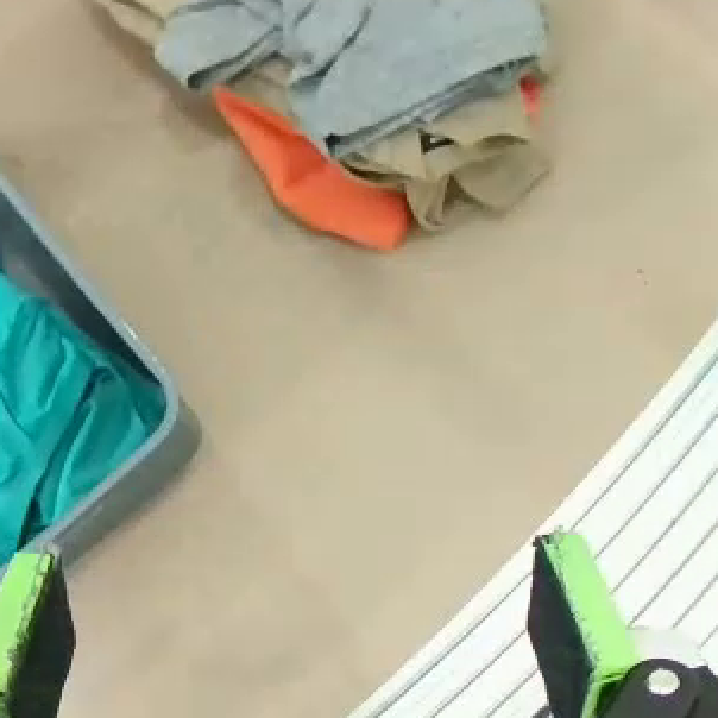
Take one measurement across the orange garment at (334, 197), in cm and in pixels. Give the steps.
Actual size ~ 12.4 cm
Opposite edges: (234, 132), (400, 239)
Size in the image = sqrt((400 - 234)**2 + (239 - 132)**2) = 197 px
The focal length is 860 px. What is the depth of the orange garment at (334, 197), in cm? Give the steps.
Depth = focal length * actual size / size in the image = 860 * 12.4 / 197 = 54.1 cm
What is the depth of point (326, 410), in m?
0.502
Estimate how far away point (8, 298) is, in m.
0.461
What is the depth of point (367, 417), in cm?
49.8
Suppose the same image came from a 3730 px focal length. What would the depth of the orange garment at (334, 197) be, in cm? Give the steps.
Depth = focal length * actual size / size in the image = 3730 * 12.4 / 197 = 234.8 cm
